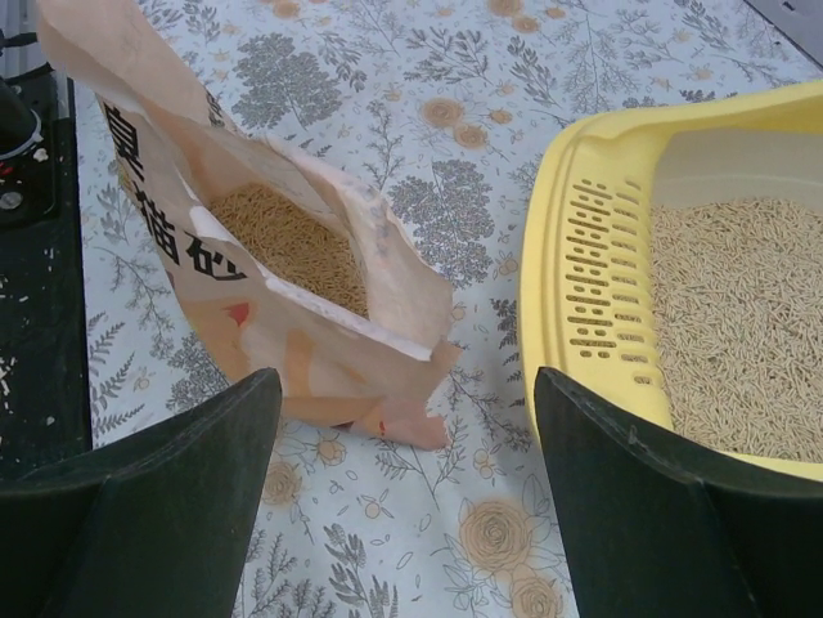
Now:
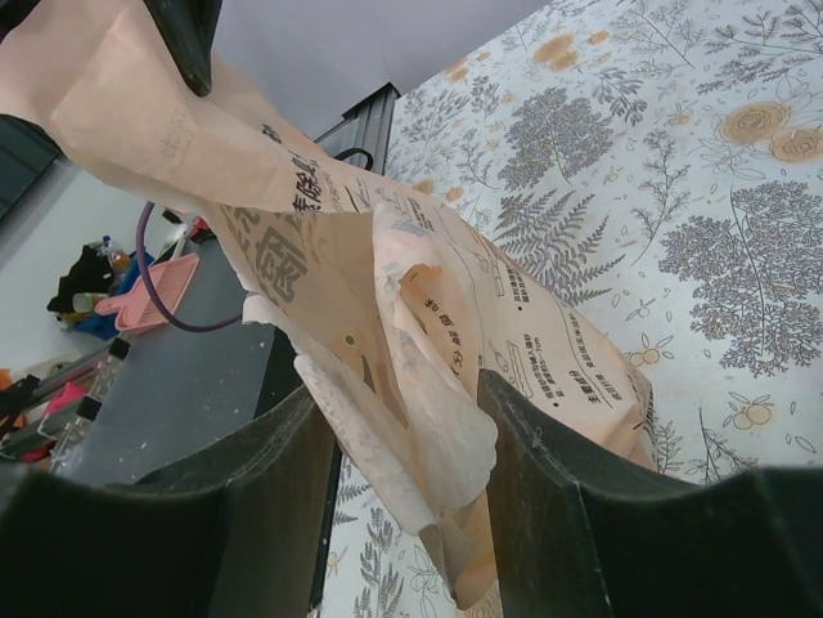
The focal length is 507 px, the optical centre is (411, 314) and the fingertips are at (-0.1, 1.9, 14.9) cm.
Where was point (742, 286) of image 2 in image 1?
[443, 230]
